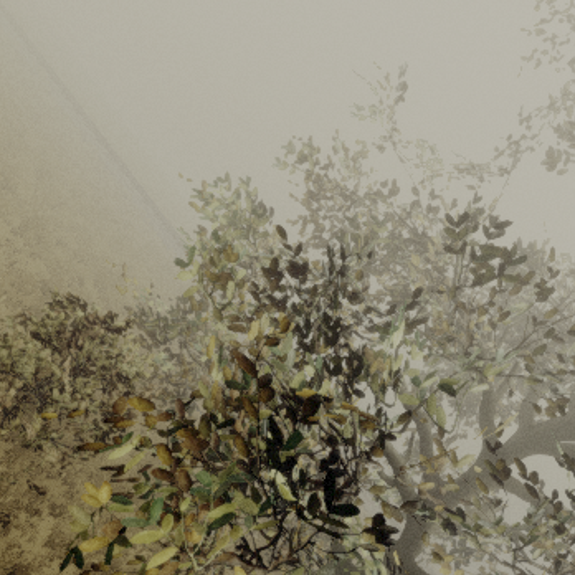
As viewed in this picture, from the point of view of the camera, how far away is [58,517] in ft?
25.2

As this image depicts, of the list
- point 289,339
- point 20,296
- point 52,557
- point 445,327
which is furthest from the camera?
point 20,296

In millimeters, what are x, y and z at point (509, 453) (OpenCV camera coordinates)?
(3800, 2831, 8680)

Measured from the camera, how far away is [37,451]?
27.9 ft

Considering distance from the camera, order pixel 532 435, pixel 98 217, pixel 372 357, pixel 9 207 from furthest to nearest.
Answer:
pixel 98 217 > pixel 9 207 > pixel 532 435 > pixel 372 357

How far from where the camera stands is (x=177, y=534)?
3.36 metres

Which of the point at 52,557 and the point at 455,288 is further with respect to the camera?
the point at 52,557

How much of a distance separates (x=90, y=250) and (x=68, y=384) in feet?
36.4

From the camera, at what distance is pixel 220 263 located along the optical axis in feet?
19.0

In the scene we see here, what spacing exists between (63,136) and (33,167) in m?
9.14

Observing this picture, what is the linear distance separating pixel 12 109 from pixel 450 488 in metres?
21.8

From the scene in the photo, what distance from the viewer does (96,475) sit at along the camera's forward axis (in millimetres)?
10056

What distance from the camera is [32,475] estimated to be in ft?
27.3

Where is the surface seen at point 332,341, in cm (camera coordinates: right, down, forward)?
(41, 47, 458)

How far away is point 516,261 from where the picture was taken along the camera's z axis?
5.61 m

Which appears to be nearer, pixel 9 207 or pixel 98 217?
pixel 9 207

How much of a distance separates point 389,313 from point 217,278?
6.99ft

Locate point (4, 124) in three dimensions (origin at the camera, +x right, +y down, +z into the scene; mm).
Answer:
(-9518, -5483, 18761)

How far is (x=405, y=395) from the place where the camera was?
4550 mm

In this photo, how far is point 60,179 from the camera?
20010 millimetres

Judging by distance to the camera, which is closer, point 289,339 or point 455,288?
point 289,339

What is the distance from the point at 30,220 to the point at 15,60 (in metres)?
16.5
